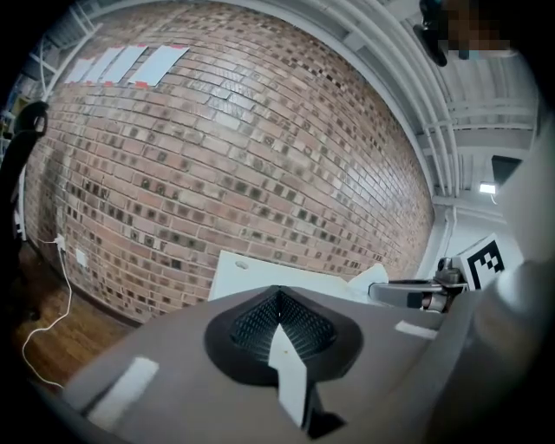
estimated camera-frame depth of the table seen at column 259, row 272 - 20 in
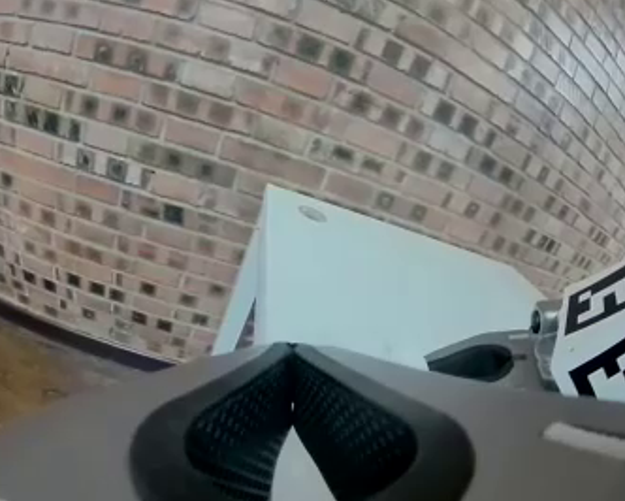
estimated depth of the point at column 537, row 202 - 29 in
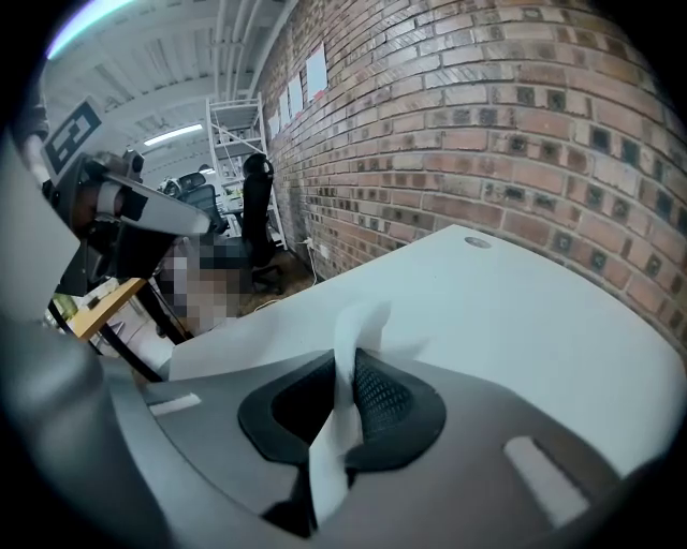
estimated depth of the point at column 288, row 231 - 71 in
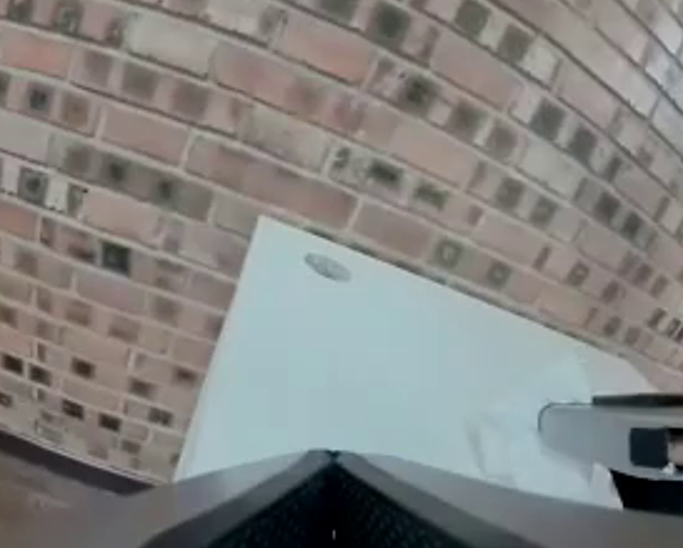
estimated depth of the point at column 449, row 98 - 18 in
